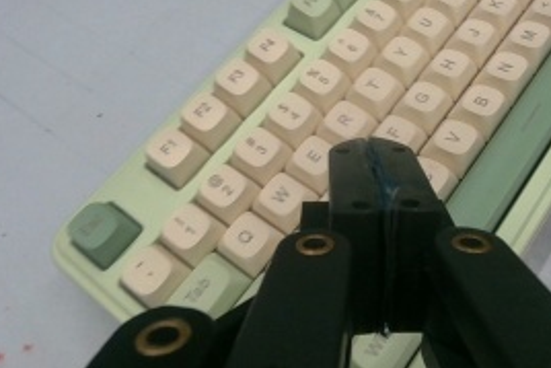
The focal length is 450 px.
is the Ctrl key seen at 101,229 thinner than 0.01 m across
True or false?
false
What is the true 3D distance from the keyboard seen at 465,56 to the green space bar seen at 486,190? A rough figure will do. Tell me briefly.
It comes to 0.06 m.
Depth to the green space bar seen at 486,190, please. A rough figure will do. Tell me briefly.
Roughly 0.15 m from the viewpoint.
